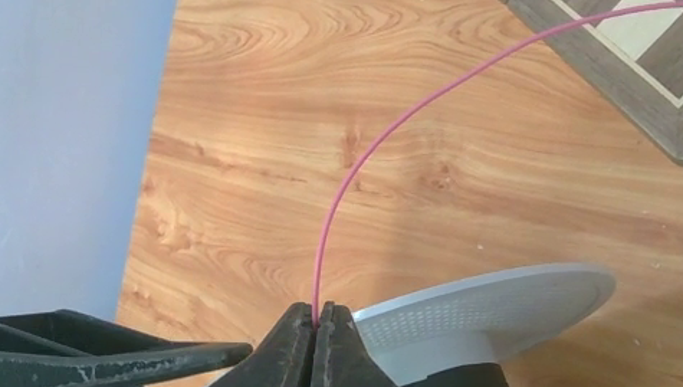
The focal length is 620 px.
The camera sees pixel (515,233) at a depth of 15in.
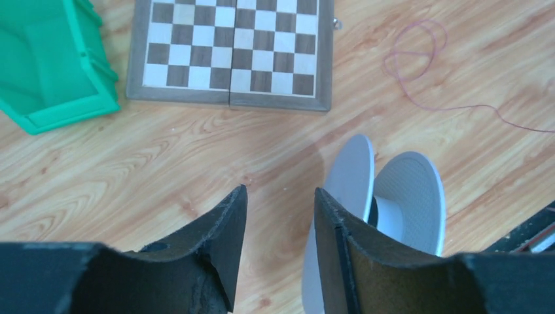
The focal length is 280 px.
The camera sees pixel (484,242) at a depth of 17in.
